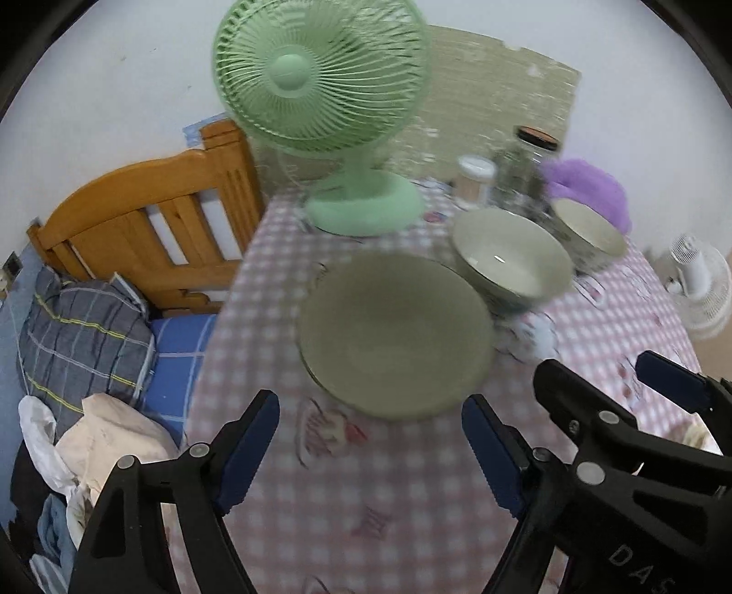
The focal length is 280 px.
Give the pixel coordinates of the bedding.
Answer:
(85, 329)

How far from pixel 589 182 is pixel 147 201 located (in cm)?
84.2

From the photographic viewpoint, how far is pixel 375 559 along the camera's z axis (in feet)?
0.47

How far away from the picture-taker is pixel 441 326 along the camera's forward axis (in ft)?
0.66

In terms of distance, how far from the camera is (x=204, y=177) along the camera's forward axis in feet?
1.28

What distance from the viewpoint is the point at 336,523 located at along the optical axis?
159 millimetres

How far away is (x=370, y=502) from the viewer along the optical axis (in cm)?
16.9

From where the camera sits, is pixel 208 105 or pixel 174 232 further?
pixel 174 232

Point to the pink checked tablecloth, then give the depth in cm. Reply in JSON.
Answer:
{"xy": [366, 526], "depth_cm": 15.8}

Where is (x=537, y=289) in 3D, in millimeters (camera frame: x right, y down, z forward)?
(176, -31, 255)

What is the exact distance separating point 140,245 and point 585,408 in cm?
79.8

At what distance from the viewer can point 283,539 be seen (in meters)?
0.15

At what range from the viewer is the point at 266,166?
421mm

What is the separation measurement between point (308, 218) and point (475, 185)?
0.787ft

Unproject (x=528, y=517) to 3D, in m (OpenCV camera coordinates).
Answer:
(0.038, 0.047, 0.047)

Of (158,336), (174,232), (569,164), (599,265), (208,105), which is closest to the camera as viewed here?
(599,265)

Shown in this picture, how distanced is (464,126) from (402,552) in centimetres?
53.6

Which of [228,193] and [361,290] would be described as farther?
[228,193]

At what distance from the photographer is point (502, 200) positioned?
37.6 centimetres
